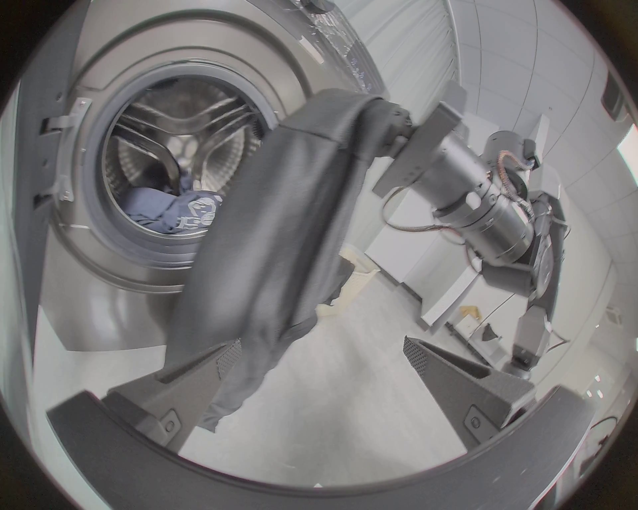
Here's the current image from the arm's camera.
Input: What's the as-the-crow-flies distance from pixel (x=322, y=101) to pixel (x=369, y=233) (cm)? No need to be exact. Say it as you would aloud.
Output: two hundred twenty-five centimetres
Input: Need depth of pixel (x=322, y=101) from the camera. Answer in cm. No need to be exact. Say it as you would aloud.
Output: ten centimetres
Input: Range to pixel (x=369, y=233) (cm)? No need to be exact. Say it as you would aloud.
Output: two hundred twenty-four centimetres
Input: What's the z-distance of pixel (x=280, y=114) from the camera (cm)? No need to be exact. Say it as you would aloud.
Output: twenty-three centimetres
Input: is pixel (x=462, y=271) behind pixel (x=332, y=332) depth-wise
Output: yes
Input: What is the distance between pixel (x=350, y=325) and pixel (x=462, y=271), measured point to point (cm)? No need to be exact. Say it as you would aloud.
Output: one hundred thirty-six centimetres
